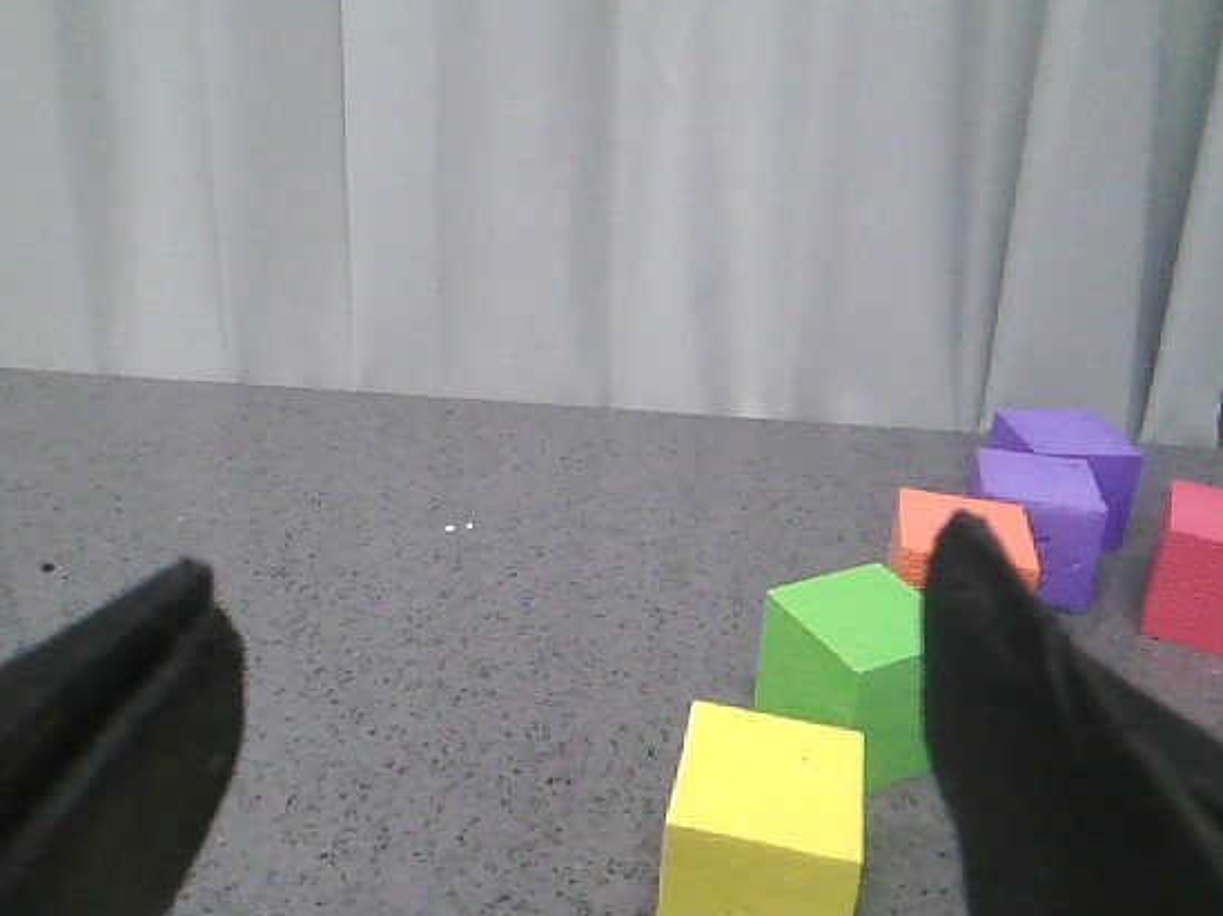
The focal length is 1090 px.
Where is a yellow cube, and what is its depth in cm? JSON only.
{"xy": [762, 859], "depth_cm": 33.2}
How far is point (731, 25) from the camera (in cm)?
68.8
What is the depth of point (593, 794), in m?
0.429
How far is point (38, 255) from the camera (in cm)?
77.0
